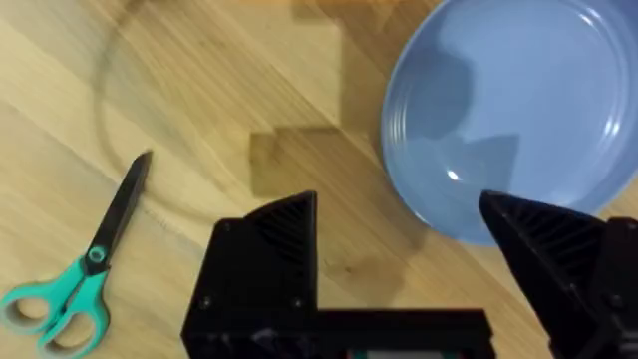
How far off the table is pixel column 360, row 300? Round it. 0cm.
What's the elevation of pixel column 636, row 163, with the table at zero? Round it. 3cm.
